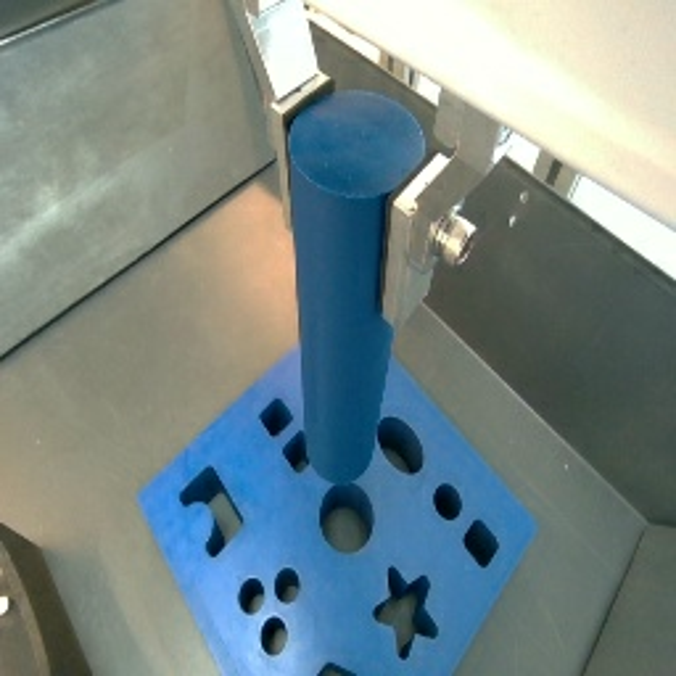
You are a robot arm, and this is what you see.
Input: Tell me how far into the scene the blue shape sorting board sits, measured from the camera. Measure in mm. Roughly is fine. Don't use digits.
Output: Three hundred six millimetres
